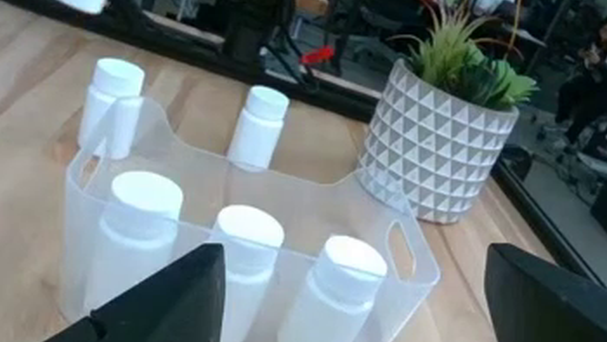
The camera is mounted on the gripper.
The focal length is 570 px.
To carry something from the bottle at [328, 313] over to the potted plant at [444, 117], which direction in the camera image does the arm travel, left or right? right
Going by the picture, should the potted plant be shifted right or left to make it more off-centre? right
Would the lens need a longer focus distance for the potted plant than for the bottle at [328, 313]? yes
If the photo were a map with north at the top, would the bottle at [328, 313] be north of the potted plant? no
